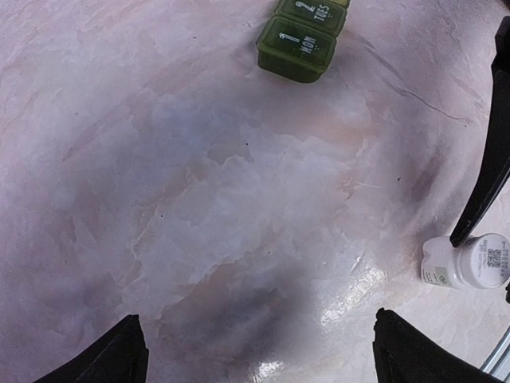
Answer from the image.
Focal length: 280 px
Operator: Left or right: where is the white bottle relative to the jaws? Tell me briefly.
Robot: Confirmed: right.
Operator: Which direction, up or down in its own view, must the hand go to point right at the white bottle? Tell me briefly.
Robot: Direction: up.
